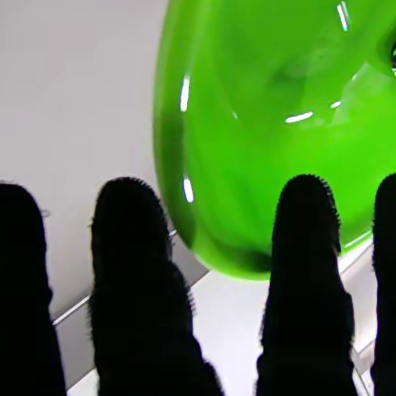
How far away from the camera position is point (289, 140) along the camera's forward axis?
0.190m

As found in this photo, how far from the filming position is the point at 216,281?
503 millimetres

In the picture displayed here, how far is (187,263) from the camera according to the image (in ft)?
1.599

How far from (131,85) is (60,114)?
0.065 meters

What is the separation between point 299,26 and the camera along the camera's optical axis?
0.174m

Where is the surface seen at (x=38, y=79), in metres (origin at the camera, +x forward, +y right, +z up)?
(0.435, -0.129, 0.098)

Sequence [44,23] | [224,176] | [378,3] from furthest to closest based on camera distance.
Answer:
[44,23], [378,3], [224,176]

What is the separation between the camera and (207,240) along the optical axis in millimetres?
140

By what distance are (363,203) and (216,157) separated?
0.076m

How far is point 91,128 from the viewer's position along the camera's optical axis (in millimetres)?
453

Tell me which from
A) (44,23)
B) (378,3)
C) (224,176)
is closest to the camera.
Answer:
(224,176)

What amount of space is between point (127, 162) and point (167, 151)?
0.358 meters

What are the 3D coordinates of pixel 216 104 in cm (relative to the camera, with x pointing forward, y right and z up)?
(15.7, 0.6, 2.9)

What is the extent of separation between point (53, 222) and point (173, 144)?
0.356 m

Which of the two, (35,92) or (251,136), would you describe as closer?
(251,136)

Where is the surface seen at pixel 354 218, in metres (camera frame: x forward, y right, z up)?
(0.202, 0.062, -0.008)

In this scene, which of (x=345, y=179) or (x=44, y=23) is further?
(x=44, y=23)

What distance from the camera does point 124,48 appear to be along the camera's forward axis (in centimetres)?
45.7

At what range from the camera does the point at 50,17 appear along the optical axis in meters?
0.434

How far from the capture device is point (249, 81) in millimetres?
170

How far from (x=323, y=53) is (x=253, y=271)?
0.086m

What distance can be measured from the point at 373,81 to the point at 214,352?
0.367 meters
